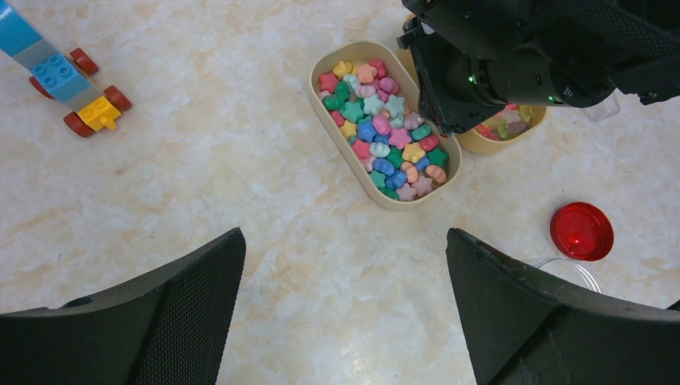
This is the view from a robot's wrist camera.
1. Please find the distance between the opaque candies at (382,132) and the gripper's fingertips.
[1] 5.8 in
[2] 9.4 in
2
